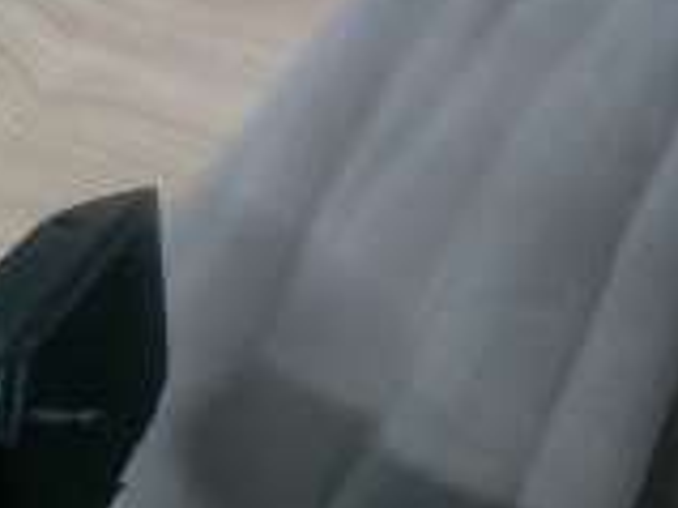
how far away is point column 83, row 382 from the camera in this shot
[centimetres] 8.2 cm
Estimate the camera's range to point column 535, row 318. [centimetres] 11.3 cm
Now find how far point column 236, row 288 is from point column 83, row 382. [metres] 0.058 m
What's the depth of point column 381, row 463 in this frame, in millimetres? 112 mm
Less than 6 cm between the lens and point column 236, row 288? no
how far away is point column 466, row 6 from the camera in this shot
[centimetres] 15.7 cm
